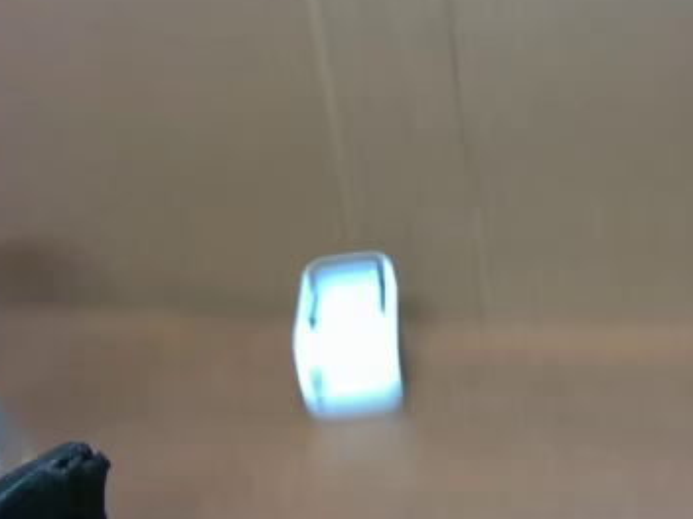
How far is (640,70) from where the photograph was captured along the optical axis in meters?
0.52

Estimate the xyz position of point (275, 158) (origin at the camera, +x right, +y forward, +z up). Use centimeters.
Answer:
(-7.5, 71.9, 11.1)

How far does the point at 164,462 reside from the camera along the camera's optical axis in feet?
1.79

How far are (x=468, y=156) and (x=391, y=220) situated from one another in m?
0.11

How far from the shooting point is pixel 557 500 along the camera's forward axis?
16.30 inches

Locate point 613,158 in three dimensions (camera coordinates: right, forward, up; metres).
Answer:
(0.246, 0.561, 0.093)

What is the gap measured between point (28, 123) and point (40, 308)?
10.66 inches

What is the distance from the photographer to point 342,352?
0.56 metres

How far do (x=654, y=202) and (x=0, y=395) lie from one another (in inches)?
26.87

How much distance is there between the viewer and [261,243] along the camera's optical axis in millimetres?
772

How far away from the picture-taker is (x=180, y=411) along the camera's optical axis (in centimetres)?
61.9

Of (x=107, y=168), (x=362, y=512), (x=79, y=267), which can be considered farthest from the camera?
(x=79, y=267)

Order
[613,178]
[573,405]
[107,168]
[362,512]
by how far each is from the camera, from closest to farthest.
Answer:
[362,512]
[573,405]
[613,178]
[107,168]

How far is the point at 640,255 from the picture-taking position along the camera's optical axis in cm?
58.4

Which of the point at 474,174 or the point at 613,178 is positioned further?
the point at 474,174

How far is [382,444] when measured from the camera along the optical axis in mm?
512

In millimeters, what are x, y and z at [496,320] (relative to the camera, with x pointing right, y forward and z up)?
(160, 666, -65)

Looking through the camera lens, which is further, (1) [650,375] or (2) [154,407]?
(2) [154,407]

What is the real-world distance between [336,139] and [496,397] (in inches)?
12.34

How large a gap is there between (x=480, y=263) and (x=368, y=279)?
130mm

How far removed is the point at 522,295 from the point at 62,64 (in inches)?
23.34

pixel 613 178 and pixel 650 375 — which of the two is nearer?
pixel 650 375

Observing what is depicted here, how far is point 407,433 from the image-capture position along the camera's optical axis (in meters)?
0.52
